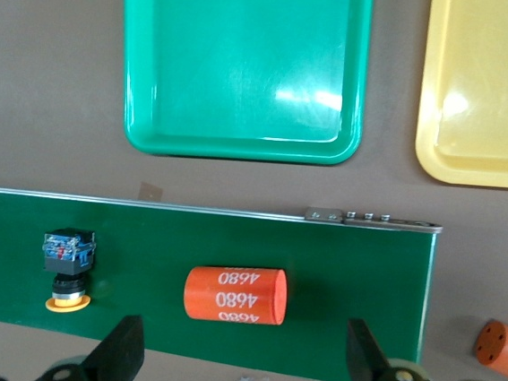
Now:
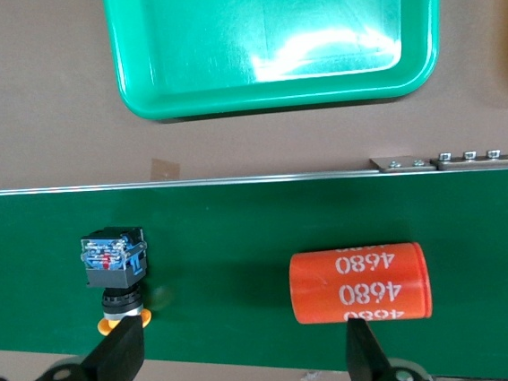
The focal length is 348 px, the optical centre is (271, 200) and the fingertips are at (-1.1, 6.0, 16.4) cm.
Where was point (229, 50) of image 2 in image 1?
[213, 109]
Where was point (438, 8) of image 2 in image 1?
[363, 106]
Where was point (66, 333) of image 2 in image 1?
[22, 308]
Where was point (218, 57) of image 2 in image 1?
[203, 113]
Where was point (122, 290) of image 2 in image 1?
[69, 277]
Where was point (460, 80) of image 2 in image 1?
[380, 158]
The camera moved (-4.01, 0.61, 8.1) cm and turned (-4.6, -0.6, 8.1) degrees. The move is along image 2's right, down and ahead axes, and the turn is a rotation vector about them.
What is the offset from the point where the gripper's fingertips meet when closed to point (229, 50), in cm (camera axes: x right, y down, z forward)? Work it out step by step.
Match in image 1: (213, 109)
Lens distortion: small
With the camera's turn undone = (213, 109) rotated by (4.6, 0.6, -8.1) degrees = (201, 88)
Shift in y = 88 - 50 = 38 px
Pixels from centre = 88 - 200 = -112 px
Depth = (focal length * move down - pixels from centre * move ahead) / shift = (348 * 0.61 - (-112) * 8.1) / 38 = (212.28 - (-907.2)) / 38 = 1119.48 / 38 = 29.5 cm
Right of the camera = (x - centre x) * depth / focal length = (229 - 271) * 29.5 / 348 = -3.6 cm
Down from the camera = (y - centre y) * depth / focal length = (50 - 200) * 29.5 / 348 = -12.7 cm
From the fingertips = (right, down, depth) - fingertips = (-3.6, -12.7, 29.5) - (-1.1, 6.0, 16.4) = (-2.5, -18.7, 13.1) cm
Is that point where the fingertips would close? no
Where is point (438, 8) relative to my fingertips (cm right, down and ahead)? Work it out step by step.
Match in image 1: (363, 106)
Lens distortion: small
With the camera's turn undone = (363, 106) rotated by (4.6, 0.6, -8.1) degrees = (353, 62)
Shift in x = 353 - 438 = -85 px
Pixels from centre = 353 - 271 = 82 px
Depth = (focal length * move right - pixels from centre * move ahead) / shift = (348 * (-4.01) - 82 * 8.1) / (-85) = (-1395.48 - 664.2) / (-85) = -2059.68 / (-85) = 24.2 cm
Right of the camera ≈ 11.8 cm
Down from the camera ≈ -13.5 cm
From the fingertips = (right, down, depth) - fingertips = (11.8, -13.5, 24.2) - (-1.1, 6.0, 16.4) = (12.9, -19.5, 7.8) cm
Is that point where the fingertips would close? no
